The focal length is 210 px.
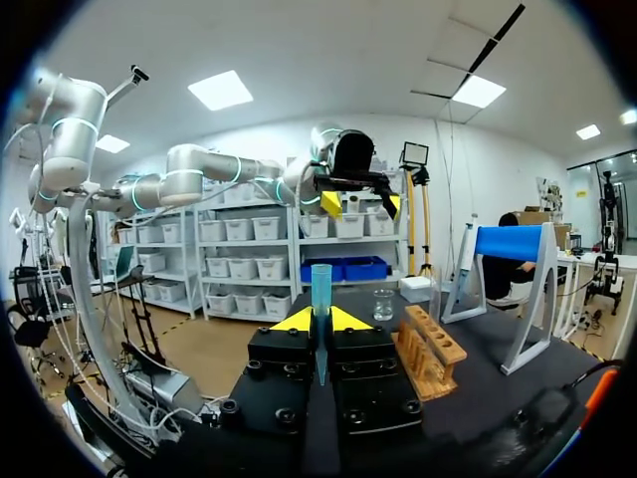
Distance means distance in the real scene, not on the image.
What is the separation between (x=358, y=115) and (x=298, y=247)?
201.1 cm

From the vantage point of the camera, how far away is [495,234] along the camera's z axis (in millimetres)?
363

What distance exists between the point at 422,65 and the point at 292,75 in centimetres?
137.5

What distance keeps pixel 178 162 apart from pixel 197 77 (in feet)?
6.329

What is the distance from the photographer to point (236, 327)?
2.043 meters

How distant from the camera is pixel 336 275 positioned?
199.5 centimetres

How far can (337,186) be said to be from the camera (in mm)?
344

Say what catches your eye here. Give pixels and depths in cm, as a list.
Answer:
- pipette (320,289): 12.9 cm

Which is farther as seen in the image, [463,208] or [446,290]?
[463,208]

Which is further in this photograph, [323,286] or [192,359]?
[192,359]

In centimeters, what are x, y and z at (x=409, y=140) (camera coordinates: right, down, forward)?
(119.7, -126.7, 253.0)

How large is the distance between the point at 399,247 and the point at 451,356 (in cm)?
233.0

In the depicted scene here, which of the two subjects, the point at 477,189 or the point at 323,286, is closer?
the point at 323,286

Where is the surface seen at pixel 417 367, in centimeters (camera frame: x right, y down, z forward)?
(16.9, 24.1, 29.0)

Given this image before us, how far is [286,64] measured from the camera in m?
1.559

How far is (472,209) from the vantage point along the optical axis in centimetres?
244.2

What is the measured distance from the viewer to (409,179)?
190.7cm

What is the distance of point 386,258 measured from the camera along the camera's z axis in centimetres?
254.0
